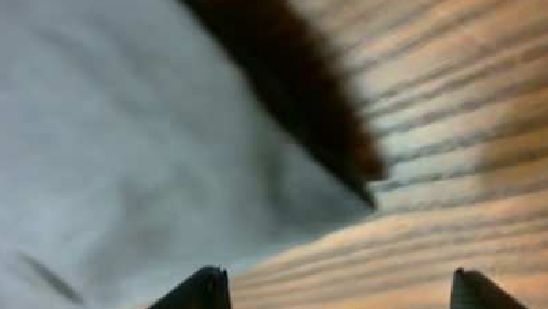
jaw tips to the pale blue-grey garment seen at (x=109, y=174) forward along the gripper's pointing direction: 46 mm
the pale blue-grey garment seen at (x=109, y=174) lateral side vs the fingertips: left
